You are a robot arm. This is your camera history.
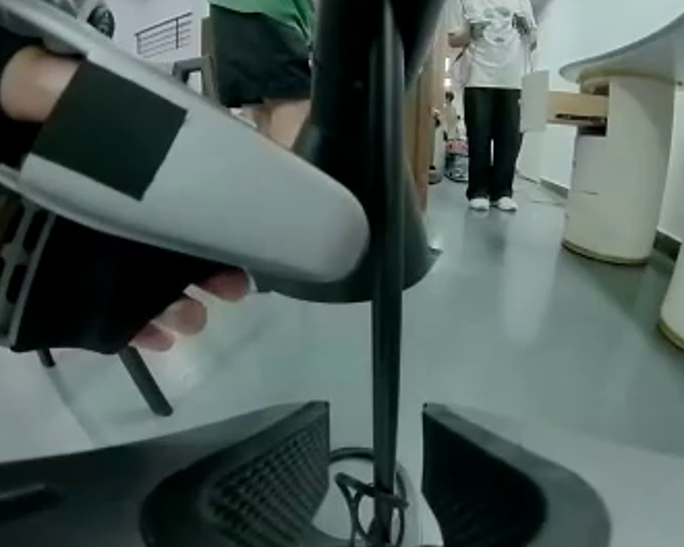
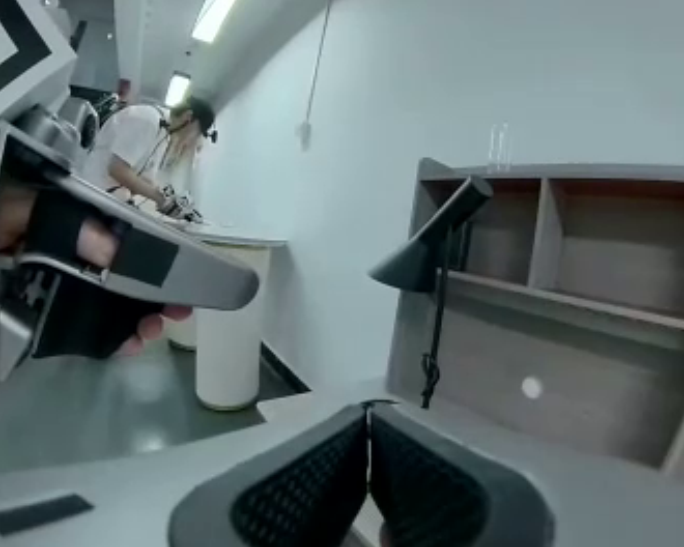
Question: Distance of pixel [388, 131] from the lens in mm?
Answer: 1039 millimetres

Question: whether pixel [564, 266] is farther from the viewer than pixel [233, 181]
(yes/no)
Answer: no

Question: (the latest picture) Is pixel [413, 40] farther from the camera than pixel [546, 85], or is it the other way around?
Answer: pixel [413, 40]

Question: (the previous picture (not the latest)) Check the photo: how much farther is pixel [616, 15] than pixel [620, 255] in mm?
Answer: 213 millimetres

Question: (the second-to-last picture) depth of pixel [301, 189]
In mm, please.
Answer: 67 millimetres

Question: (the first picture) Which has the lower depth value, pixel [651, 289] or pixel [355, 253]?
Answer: pixel [355, 253]

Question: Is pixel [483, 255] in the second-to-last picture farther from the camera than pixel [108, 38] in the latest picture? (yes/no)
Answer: no

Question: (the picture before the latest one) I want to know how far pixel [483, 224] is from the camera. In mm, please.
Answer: 1494 millimetres

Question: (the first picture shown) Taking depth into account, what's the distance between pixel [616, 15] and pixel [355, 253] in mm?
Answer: 2507 millimetres

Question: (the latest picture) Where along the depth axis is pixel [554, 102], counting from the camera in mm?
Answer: 568 millimetres

